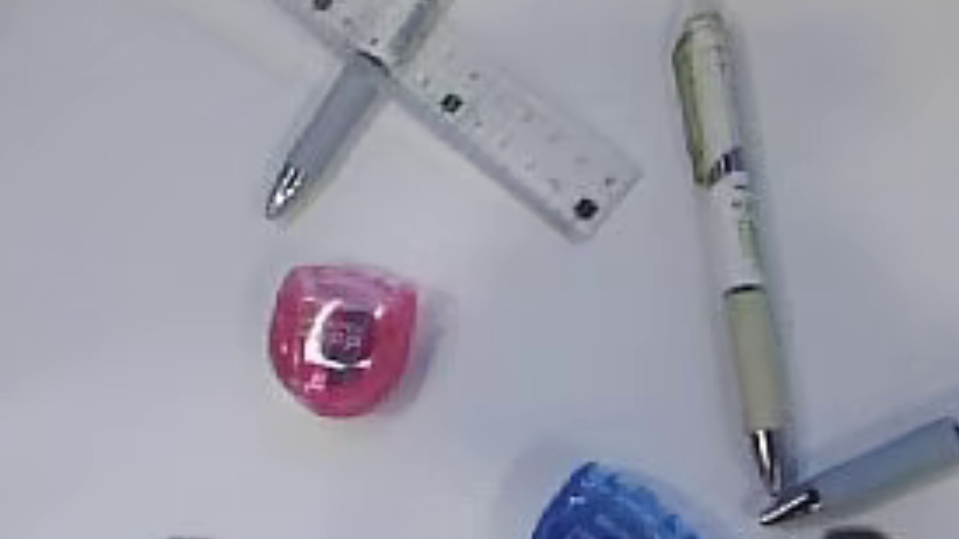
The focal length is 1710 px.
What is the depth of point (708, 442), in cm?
45.6
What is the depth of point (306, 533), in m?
0.463
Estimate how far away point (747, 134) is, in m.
0.485
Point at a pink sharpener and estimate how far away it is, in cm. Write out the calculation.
Pixel: (341, 341)
Edge pixels: (323, 415), (356, 268)
Apparent size = √((356 − 323)² + (415 − 268)²) = 151 px
Physical size ≈ 4.2 cm
Distance = focal length × physical size / apparent size = 1710 × 4.2 / 151 = 47.6 cm
